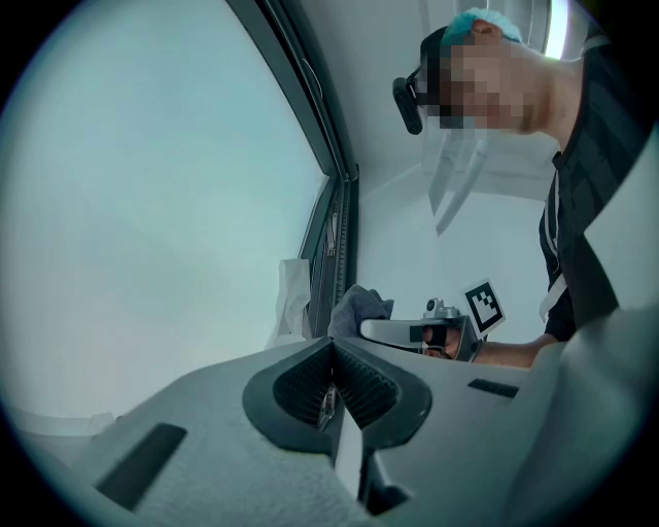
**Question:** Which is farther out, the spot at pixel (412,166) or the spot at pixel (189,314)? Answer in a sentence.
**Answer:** Between the spot at pixel (412,166) and the spot at pixel (189,314), the object deeper in the scene is the spot at pixel (412,166).

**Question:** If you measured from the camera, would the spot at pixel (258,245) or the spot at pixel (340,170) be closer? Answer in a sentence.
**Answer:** Comparing the spot at pixel (258,245) and the spot at pixel (340,170), the smaller distance from the camera belongs to the spot at pixel (258,245).

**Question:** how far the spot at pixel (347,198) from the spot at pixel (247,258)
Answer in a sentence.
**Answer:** A straight line from the spot at pixel (347,198) to the spot at pixel (247,258) would be 390 mm long.

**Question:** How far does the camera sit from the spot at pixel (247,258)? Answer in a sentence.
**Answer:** The distance between the lens and the spot at pixel (247,258) is 307 mm.

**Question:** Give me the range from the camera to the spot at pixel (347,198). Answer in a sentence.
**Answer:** The range from the camera to the spot at pixel (347,198) is 524 mm.

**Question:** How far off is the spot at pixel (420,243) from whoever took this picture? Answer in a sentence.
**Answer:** The distance between the camera and the spot at pixel (420,243) comes out to 440 mm.

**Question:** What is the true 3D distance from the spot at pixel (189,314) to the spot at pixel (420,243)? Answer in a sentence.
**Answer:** The straight-line distance between the spot at pixel (189,314) and the spot at pixel (420,243) is 585 mm.

